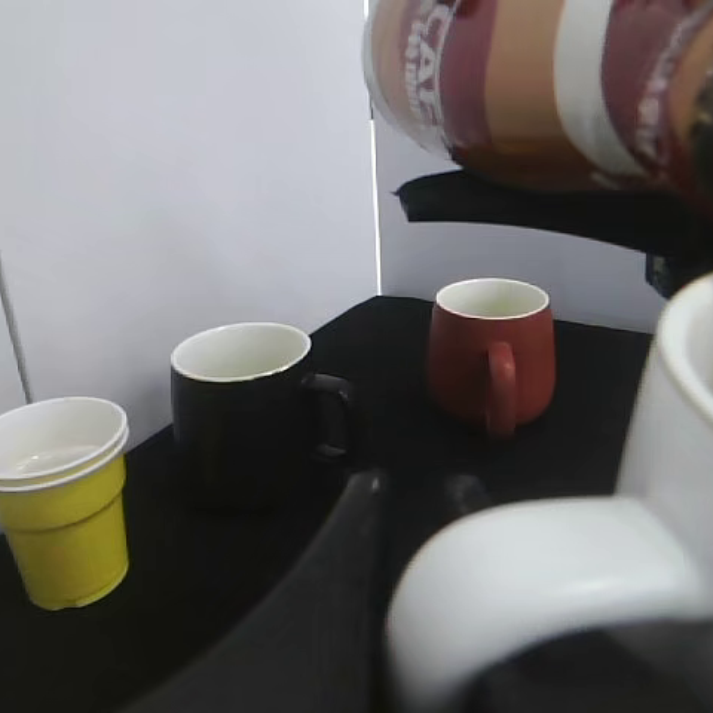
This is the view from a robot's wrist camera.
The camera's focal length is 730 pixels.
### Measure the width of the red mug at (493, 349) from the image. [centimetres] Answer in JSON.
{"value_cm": 8.5}

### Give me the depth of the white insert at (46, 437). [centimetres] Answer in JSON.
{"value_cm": 37.0}

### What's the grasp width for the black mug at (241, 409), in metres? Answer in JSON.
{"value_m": 0.103}

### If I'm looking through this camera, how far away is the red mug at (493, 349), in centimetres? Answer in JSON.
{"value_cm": 46.0}

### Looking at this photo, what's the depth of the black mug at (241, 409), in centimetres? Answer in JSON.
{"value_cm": 39.4}

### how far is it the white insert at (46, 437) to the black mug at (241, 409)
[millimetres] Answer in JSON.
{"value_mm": 96}

